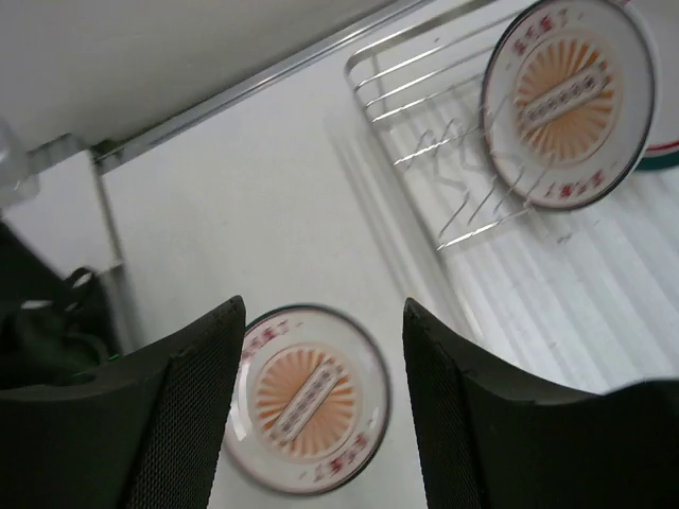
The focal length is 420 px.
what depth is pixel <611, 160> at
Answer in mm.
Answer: 329 mm
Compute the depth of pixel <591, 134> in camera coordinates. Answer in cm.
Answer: 34.2 cm
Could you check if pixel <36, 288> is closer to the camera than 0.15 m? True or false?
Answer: False
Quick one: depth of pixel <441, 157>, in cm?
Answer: 46.7 cm
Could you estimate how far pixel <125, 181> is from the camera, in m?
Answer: 0.544 m
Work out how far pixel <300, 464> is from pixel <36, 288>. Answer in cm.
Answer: 27.3 cm
